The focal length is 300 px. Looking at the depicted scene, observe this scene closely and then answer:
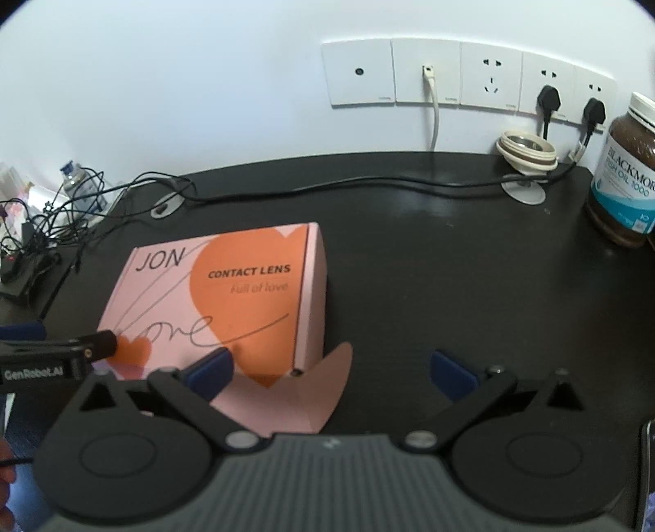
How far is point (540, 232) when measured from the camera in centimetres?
25.3

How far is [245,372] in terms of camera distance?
152 mm

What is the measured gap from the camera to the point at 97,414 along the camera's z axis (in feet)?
0.170

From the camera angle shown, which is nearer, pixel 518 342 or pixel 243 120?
pixel 518 342

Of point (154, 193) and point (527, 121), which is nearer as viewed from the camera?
point (527, 121)

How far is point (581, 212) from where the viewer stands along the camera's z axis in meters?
0.262

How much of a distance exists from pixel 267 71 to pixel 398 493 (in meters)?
0.432

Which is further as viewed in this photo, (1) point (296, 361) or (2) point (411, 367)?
(2) point (411, 367)

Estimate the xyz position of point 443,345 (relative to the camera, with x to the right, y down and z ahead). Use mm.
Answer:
(81, 47, 203)

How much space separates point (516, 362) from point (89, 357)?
282 mm

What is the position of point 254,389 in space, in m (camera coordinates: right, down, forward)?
(-0.042, 0.060, 0.155)

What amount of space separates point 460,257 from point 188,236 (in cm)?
29.8

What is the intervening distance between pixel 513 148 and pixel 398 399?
0.322m

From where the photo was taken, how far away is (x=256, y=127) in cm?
39.2

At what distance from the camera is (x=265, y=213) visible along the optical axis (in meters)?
0.331

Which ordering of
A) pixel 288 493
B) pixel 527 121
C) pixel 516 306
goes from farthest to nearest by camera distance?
pixel 527 121, pixel 516 306, pixel 288 493

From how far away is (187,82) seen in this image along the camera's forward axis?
0.338 m

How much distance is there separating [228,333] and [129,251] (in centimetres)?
27.9

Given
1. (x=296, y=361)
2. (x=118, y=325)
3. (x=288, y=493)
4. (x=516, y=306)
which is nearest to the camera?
(x=288, y=493)

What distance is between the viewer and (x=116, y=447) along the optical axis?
4.3 cm

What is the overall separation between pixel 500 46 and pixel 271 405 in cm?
43.7

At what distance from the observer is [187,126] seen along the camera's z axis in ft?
1.296

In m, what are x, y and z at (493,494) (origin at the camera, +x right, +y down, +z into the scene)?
(0.027, 0.036, 0.036)
